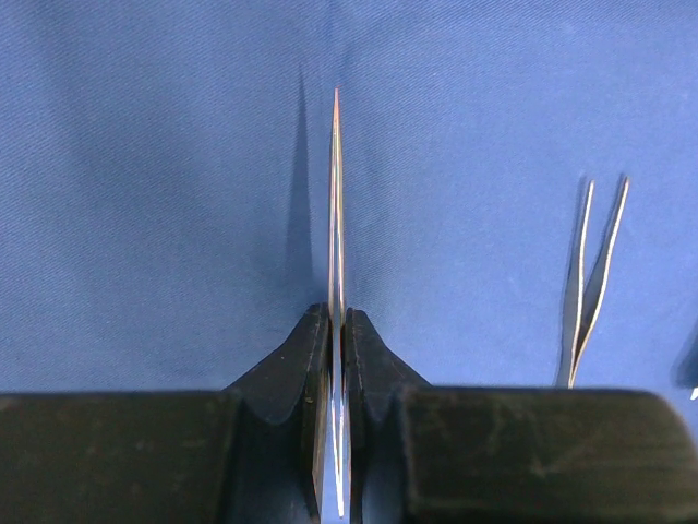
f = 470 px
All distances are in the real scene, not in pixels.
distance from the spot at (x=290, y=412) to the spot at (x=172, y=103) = 8.5 cm
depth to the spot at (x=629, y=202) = 17.0 cm
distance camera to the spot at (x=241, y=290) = 14.1 cm
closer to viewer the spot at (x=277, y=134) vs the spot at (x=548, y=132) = the spot at (x=277, y=134)
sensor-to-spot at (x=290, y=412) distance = 7.2 cm
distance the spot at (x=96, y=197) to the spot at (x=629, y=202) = 17.4 cm
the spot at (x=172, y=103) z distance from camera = 11.7 cm
